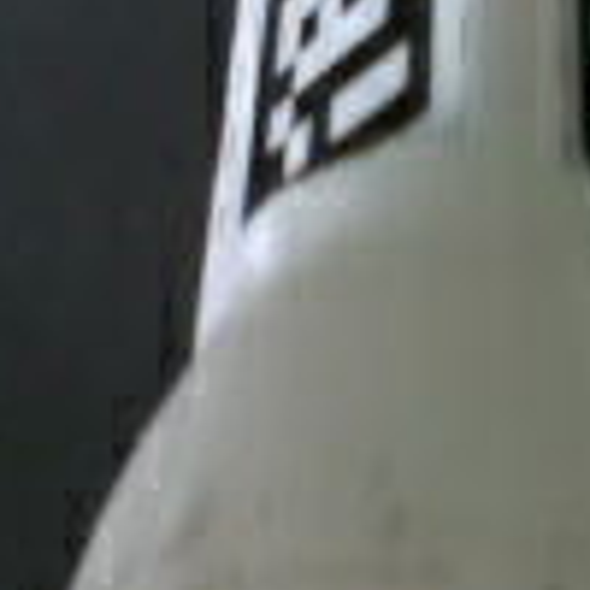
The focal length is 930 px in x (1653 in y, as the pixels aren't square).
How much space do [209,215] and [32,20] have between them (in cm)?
5.6

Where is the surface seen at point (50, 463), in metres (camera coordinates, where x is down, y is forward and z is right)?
(0.032, 0.327, -0.083)

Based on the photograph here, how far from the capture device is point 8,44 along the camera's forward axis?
249 millimetres

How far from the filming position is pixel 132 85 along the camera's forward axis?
0.250 m

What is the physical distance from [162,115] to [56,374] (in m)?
0.078

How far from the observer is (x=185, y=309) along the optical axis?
11.27 inches

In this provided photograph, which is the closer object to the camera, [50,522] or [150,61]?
[150,61]

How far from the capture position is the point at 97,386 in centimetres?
30.7

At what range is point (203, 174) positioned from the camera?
26.1cm

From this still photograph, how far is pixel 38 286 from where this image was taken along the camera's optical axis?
0.948ft

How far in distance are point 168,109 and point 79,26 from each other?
0.026 metres

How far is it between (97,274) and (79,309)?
0.038 ft

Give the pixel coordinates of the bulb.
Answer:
[427, 315]

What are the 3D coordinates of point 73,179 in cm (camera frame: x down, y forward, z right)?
(-1.9, 26.8, -6.2)

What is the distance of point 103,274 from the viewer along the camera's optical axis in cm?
28.4

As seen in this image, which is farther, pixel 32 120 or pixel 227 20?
pixel 32 120

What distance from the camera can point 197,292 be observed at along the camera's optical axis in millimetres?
283
